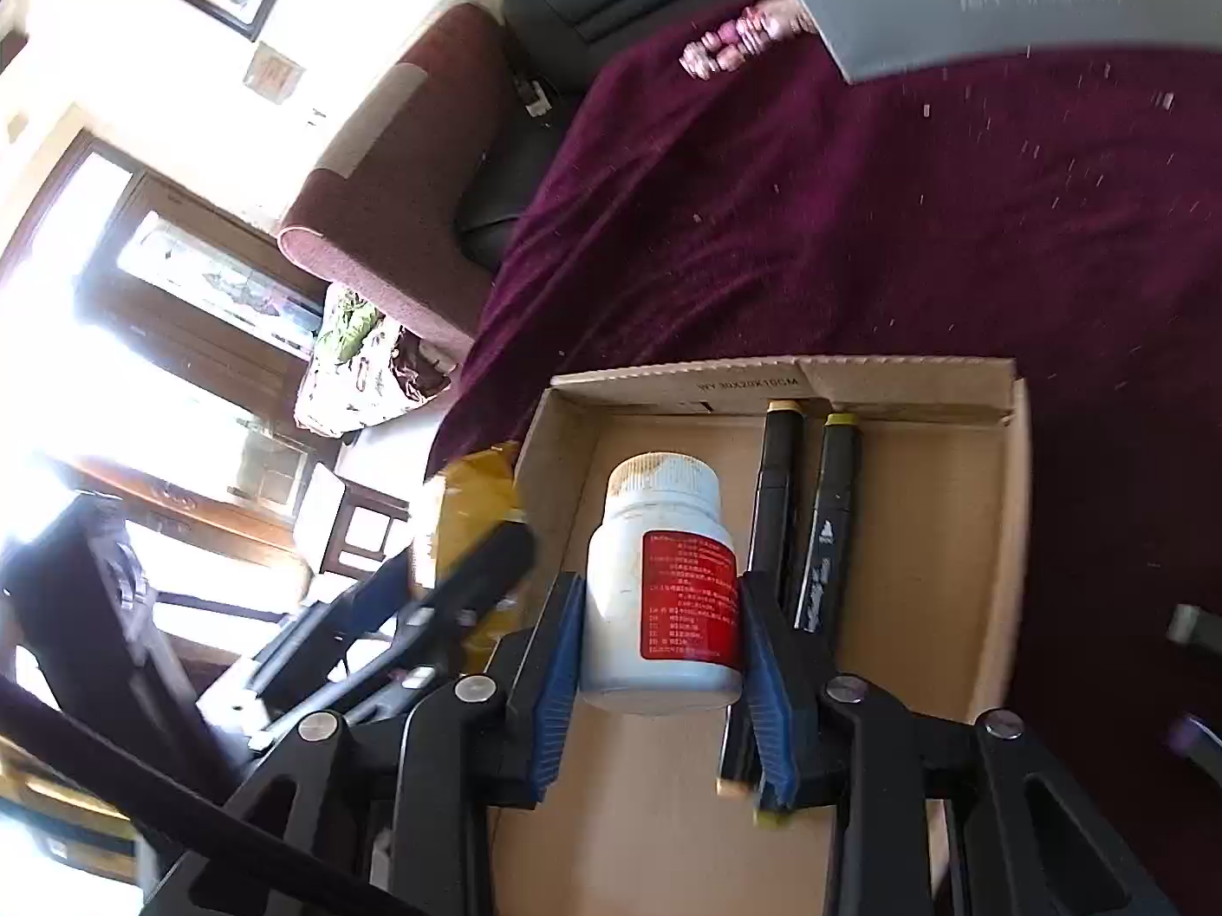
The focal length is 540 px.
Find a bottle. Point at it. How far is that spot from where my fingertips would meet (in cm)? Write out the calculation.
Where the fingertips would meet: at (661, 602), depth ≈ 12.9 cm
Bottle: at (663, 581), depth ≈ 10.0 cm
Forward = object depth - fingertip depth = 10.0 - 12.9 = -2.9 cm
Right of the fingertips ≈ 0.0 cm
Down from the fingertips ≈ -1.3 cm
Distance = √(forward² + right² + down²) = √((-2.9)² + 0.0² + (-1.3)²) = 3.2 cm
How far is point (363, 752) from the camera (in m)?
0.063
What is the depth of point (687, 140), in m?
0.293
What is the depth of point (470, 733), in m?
0.065
